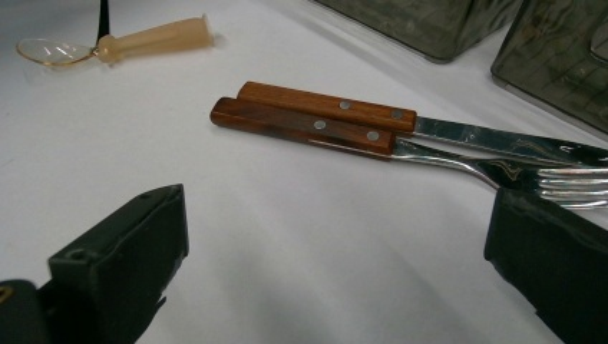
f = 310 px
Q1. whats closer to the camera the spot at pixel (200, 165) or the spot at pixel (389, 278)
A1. spot at pixel (389, 278)

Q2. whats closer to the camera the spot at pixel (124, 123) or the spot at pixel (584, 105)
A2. spot at pixel (584, 105)

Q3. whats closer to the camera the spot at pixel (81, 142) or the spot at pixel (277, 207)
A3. spot at pixel (277, 207)

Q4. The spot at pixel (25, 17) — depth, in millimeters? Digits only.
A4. 275

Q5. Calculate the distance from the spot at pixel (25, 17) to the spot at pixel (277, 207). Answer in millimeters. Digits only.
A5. 311

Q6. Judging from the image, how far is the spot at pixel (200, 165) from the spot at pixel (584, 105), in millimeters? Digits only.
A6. 191

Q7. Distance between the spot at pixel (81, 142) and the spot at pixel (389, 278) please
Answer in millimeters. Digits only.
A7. 177

